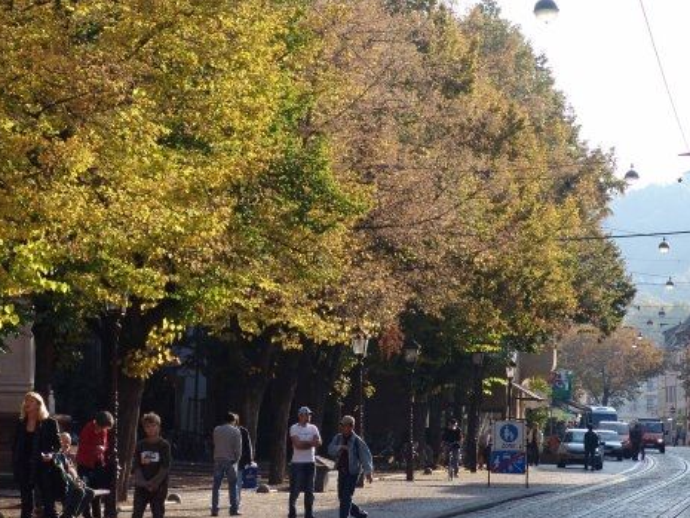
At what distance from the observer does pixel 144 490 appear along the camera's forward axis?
64.6ft

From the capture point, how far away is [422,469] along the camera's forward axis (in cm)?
5868

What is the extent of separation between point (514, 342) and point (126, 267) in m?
35.1

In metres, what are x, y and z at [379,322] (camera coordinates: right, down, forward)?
(0.74, 1.39, 40.16)

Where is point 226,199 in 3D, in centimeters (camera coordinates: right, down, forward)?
(-183, -91, 2844)

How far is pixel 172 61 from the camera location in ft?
86.4

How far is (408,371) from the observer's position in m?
50.2

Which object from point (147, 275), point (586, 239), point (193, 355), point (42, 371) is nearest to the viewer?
point (147, 275)

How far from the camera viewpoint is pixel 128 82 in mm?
24118

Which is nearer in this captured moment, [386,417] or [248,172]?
[248,172]

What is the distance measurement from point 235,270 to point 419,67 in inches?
678

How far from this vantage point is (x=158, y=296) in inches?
1028

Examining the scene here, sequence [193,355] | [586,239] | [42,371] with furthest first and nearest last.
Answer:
[586,239], [193,355], [42,371]

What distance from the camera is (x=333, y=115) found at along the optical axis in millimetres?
37014

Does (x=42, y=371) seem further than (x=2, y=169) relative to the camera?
Yes

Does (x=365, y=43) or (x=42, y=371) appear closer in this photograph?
(x=42, y=371)

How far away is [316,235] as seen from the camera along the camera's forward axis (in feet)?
111

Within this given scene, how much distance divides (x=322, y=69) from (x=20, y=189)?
16.2 meters

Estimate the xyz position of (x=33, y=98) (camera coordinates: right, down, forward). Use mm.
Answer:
(-3806, -1958, 22535)

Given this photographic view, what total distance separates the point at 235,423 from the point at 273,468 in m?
11.9

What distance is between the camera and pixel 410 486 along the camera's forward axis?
147ft

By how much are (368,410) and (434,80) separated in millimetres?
19998

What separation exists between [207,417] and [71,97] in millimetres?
45768
